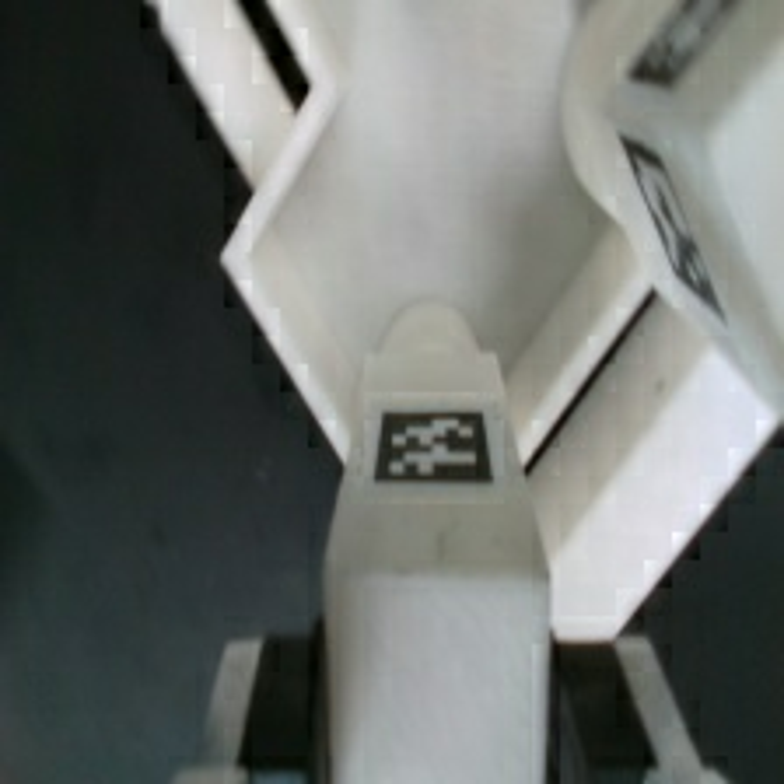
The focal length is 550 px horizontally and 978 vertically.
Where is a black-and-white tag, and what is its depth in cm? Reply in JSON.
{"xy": [411, 446], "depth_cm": 8.9}
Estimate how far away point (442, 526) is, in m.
0.075
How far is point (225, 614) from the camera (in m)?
0.178
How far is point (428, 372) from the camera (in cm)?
10.7
